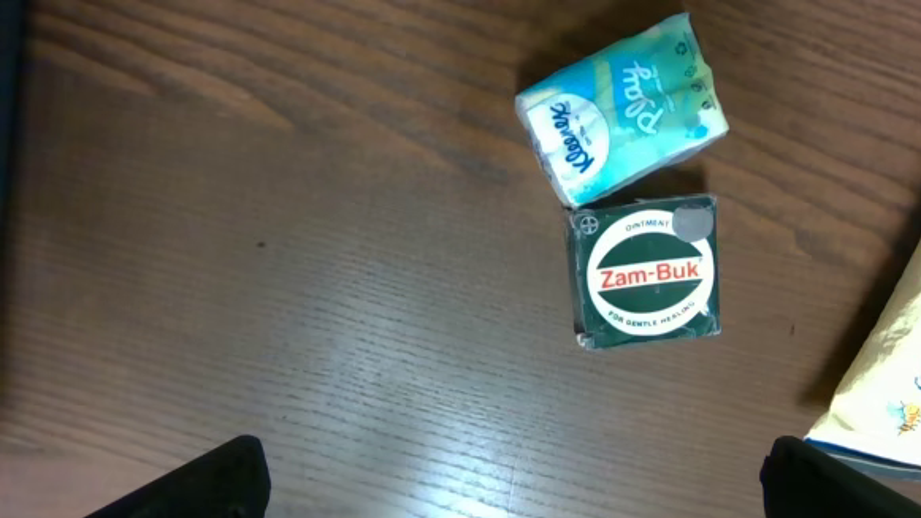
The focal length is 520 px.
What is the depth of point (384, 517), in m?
0.269
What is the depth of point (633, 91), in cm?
20.1
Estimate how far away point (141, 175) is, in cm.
23.1
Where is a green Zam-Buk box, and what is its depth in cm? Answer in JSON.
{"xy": [642, 254], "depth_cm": 22.3}
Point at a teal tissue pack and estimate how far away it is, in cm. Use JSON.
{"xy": [622, 113], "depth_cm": 20.2}
